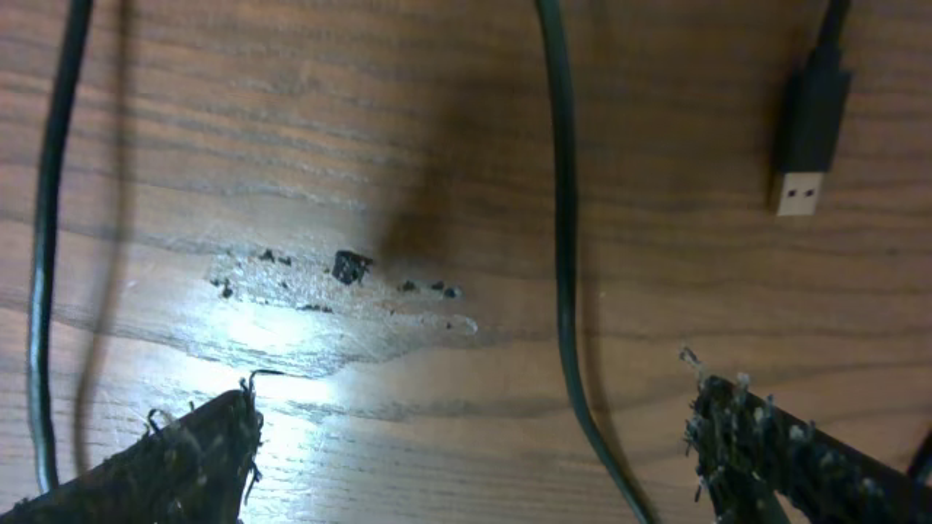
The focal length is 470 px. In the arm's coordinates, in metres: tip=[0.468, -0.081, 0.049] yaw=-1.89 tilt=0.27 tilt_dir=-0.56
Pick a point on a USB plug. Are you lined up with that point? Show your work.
USB plug: pixel (808, 139)
Spot straight below the gripper: (450, 343)
Offset right in the picture ≈ 0.101 m
Offset up in the picture ≈ 0.062 m
Picture right, in the arm's axes = (cos(yaw), sin(yaw)) = (cos(-1.89), sin(-1.89)) = (-0.314, -0.949)
Picture up, in the arm's axes = (-sin(yaw), cos(yaw)) = (0.949, -0.314)
Move = offset right * picture right + offset up * picture up = 0.101 * (-0.314, -0.949) + 0.062 * (0.949, -0.314) = (0.027, -0.115) m
Goal = tip + move = (0.468, -0.081) + (0.027, -0.115) = (0.495, -0.196) m
Distance to move = sqrt(0.027^2 + (-0.115)^2) = 0.118 m
Lined up (within 0.02 m)? 0.118 >= 0.02, so no
